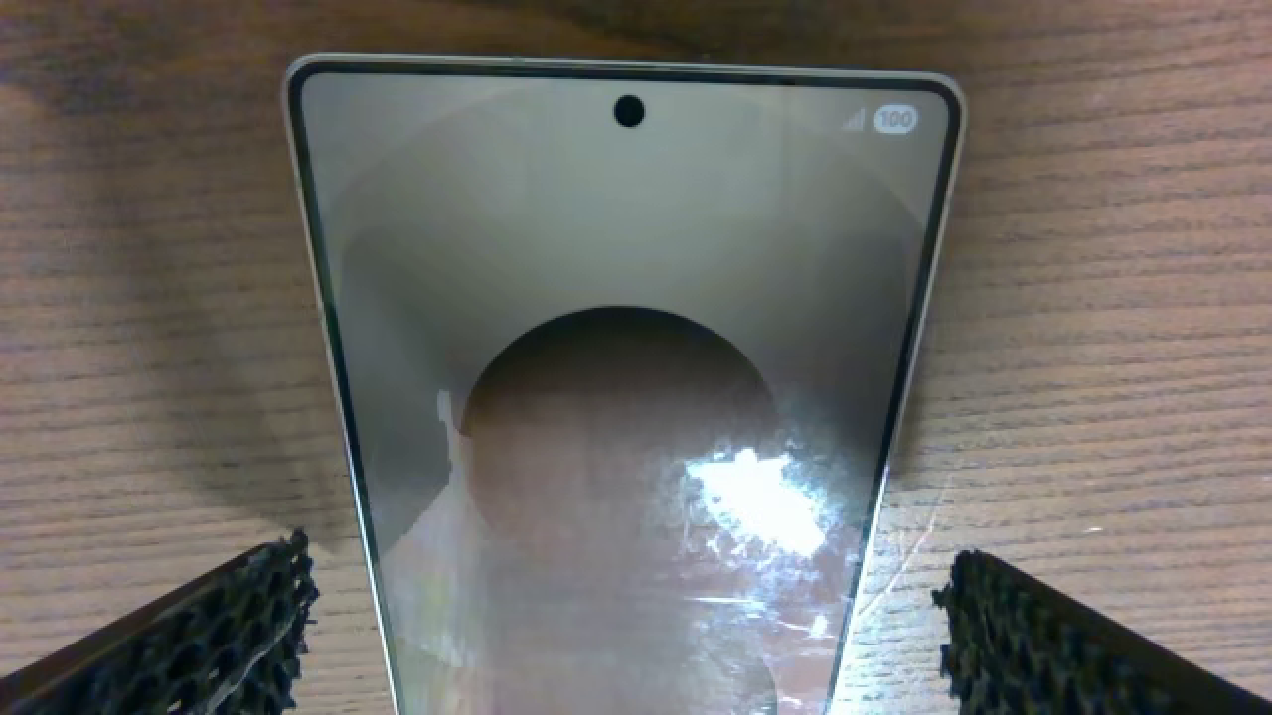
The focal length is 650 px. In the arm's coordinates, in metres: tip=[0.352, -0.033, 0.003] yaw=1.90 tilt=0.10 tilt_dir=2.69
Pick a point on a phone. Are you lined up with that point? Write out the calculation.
Phone: at (625, 239)
Going straight down, the gripper lands at: (630, 533)
Error right in the picture ≈ -0.001 m
Error up in the picture ≈ 0.049 m
Picture right, in the arm's axes = (cos(yaw), sin(yaw)) = (cos(1.90), sin(1.90)) = (-0.323, 0.946)
Picture up, in the arm's axes = (-sin(yaw), cos(yaw)) = (-0.946, -0.323)
Move = error right × picture right + error up × picture up = -0.001 × (-0.323, 0.946) + 0.049 × (-0.946, -0.323) = (-0.046, -0.017) m
Goal = tip + move = (0.352, -0.033) + (-0.046, -0.017) = (0.306, -0.050) m
Length of the move = √((-0.046)² + (-0.017)²) = 0.049 m
Lined up (within 0.02 m)? 0.049 ≥ 0.02, so no
